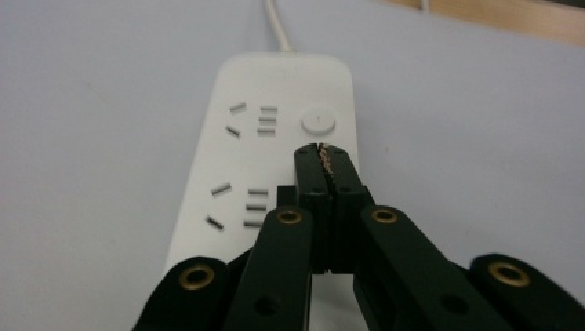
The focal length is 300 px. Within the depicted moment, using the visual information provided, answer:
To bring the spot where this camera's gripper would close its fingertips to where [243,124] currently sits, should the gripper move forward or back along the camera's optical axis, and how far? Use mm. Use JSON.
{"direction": "forward", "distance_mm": 23}

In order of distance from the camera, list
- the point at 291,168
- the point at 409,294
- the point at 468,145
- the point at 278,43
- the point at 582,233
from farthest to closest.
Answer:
the point at 278,43 → the point at 468,145 → the point at 582,233 → the point at 291,168 → the point at 409,294

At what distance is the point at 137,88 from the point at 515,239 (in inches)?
9.09

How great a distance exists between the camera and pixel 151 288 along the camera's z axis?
0.126 metres

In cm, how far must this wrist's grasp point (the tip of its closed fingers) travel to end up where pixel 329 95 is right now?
5.3

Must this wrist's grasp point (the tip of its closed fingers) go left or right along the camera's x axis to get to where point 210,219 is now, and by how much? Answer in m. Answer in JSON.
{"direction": "left", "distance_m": 0.039}

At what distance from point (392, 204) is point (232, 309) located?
0.114 meters

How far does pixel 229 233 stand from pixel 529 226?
0.449 feet

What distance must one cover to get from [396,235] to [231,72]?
0.123 metres

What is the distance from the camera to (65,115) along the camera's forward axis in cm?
18.7

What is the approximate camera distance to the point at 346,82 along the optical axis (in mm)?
151

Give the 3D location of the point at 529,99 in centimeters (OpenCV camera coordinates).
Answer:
(14.9, -4.1, 18.6)

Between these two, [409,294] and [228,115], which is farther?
[228,115]

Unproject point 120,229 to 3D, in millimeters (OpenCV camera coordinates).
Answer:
(-81, 31, 142)

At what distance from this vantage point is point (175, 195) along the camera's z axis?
152mm

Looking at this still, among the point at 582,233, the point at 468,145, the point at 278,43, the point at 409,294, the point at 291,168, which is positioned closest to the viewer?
the point at 409,294

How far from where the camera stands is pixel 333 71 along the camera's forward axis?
0.509ft

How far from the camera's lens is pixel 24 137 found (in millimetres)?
177

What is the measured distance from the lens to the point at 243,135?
0.131 m

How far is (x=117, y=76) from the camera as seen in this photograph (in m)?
0.208

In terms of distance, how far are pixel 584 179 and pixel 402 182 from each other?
0.306 feet

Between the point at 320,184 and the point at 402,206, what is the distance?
0.078 metres

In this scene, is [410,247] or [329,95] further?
[329,95]

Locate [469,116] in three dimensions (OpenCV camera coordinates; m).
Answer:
(0.107, -0.029, 0.179)

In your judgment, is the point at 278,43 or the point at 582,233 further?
the point at 278,43

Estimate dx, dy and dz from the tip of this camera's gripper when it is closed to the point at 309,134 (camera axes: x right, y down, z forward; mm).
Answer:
(-2, -19, 8)

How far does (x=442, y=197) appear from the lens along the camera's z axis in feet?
0.485
